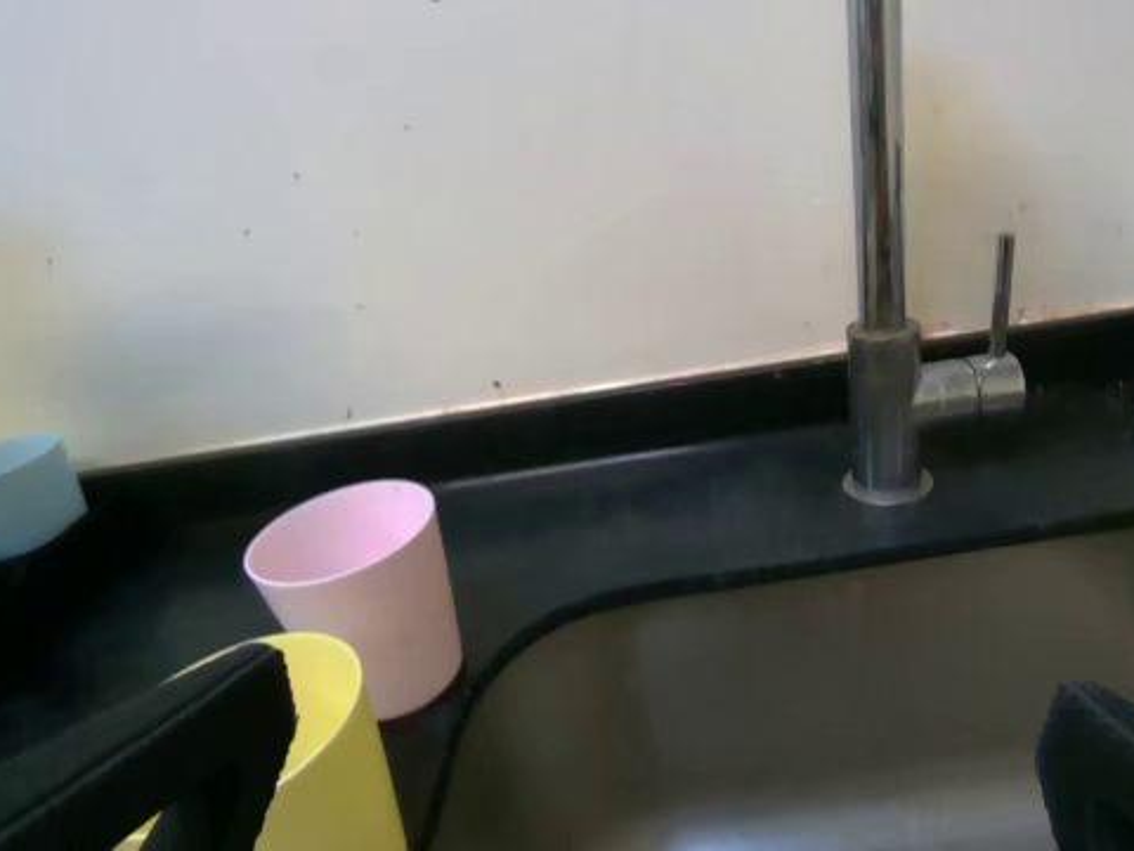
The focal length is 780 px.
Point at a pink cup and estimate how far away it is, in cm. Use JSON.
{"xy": [324, 554], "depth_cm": 34.1}
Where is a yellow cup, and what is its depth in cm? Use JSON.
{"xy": [334, 811], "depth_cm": 20.9}
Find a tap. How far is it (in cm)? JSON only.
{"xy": [908, 393], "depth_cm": 40.5}
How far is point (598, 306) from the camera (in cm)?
48.8
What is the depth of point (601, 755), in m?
0.40
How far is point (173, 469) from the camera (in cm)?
50.4
